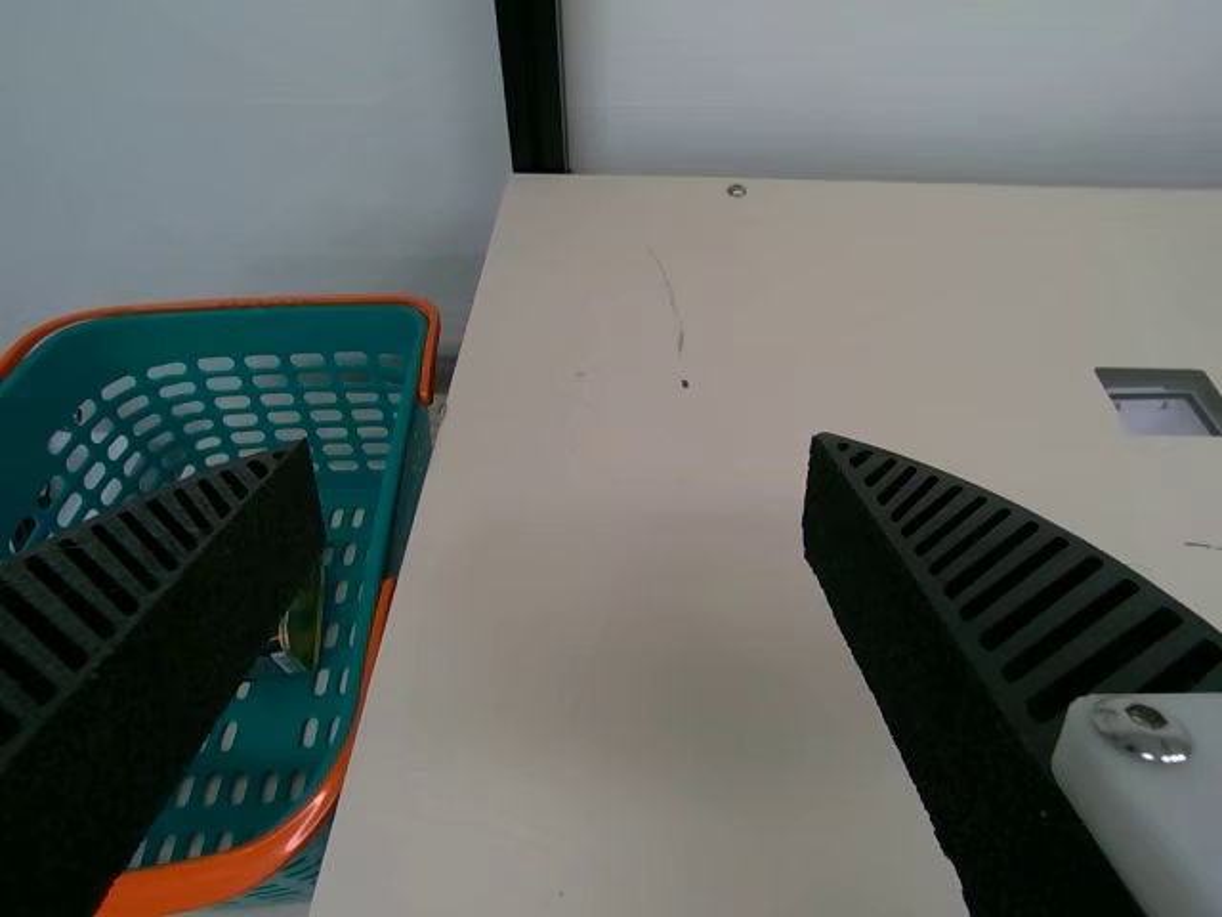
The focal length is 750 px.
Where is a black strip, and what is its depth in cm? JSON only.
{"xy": [541, 52], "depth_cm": 50.5}
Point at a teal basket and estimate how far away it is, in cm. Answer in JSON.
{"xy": [125, 402], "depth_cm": 54.3}
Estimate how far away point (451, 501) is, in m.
0.36
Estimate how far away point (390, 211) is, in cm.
64.4
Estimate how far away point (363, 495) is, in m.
0.65
